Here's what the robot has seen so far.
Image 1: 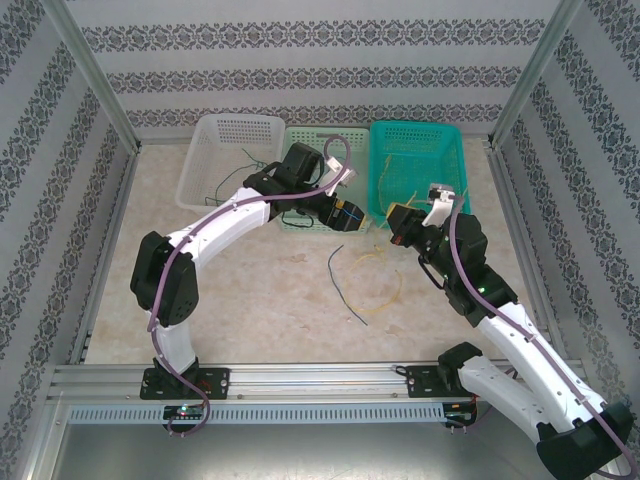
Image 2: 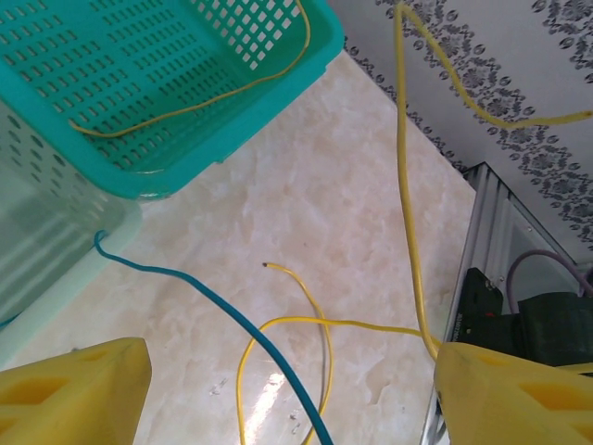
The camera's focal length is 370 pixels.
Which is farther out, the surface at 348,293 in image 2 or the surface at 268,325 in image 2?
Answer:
surface at 348,293 in image 2
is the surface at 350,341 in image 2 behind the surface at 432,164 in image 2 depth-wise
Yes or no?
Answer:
no
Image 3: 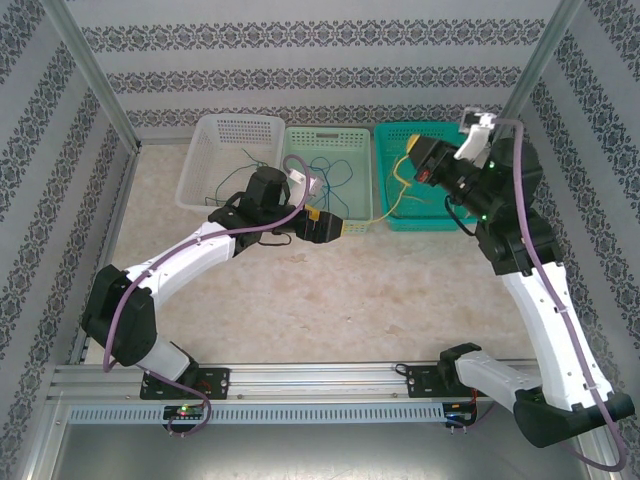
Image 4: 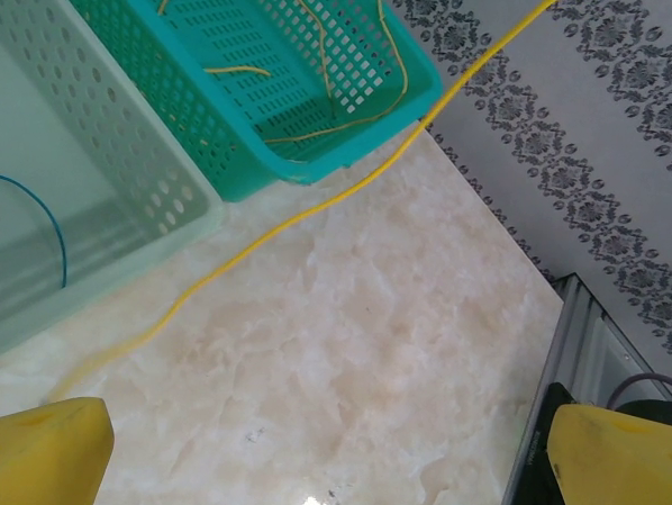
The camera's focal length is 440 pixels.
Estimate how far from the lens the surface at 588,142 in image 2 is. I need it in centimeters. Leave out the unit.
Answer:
52
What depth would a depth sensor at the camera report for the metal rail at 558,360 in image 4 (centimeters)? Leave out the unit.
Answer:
54
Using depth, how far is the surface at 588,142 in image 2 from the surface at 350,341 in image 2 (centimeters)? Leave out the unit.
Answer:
47
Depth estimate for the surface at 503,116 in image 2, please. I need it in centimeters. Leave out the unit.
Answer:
54
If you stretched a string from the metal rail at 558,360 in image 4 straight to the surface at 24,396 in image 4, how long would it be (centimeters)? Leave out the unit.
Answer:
54
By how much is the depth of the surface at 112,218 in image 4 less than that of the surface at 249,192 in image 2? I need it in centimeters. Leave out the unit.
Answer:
5
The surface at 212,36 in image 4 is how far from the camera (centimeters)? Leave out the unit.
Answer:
42
